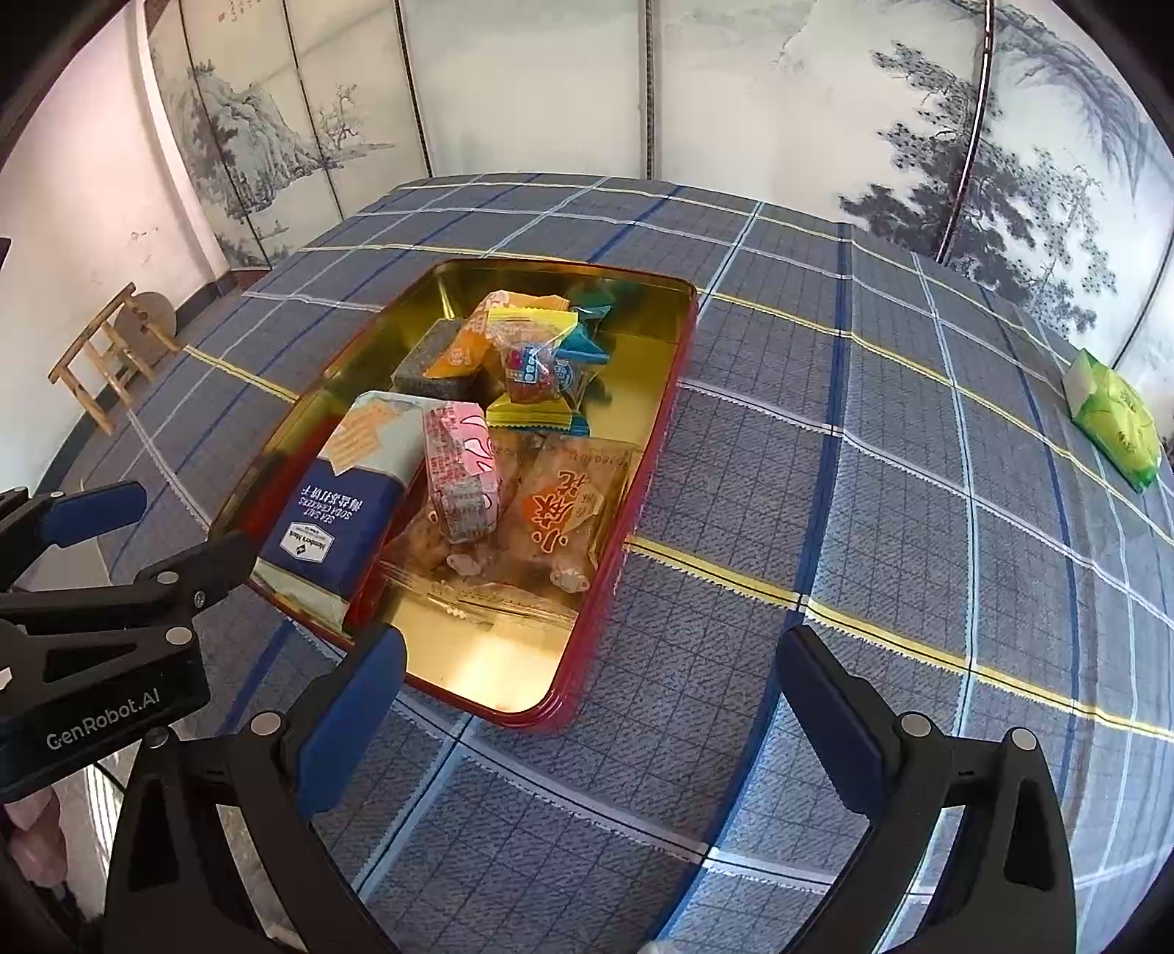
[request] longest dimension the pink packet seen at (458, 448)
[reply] 5.6 cm
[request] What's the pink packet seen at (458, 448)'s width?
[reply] 2.5 cm
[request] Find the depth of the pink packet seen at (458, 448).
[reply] 16.3 cm
